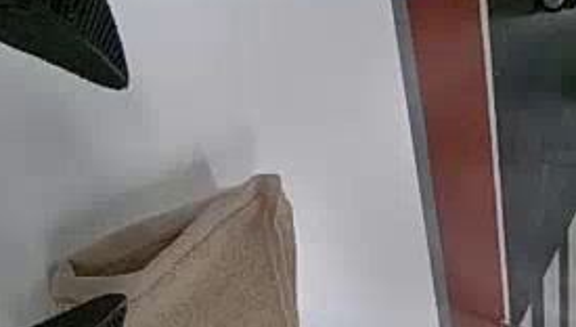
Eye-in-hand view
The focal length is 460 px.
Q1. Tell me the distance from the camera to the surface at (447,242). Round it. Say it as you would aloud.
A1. two hundred forty-nine centimetres

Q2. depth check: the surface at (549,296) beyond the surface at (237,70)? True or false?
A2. true

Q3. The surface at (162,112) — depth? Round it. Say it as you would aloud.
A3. twenty-eight centimetres

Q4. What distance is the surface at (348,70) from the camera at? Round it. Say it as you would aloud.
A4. forty centimetres

